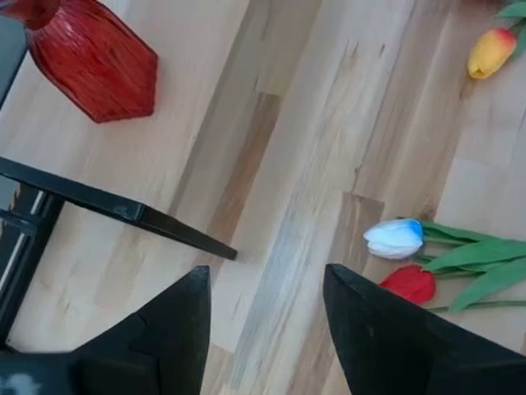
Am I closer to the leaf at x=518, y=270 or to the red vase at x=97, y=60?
The red vase.
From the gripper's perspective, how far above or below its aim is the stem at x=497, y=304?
Down: 0.119 m.
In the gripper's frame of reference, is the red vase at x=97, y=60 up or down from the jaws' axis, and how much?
Up: 0.065 m.
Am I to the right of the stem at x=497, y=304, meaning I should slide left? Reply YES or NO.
NO.
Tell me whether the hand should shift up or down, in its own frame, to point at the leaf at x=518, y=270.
Down.
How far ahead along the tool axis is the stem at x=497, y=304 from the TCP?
Approx. 0.171 m.
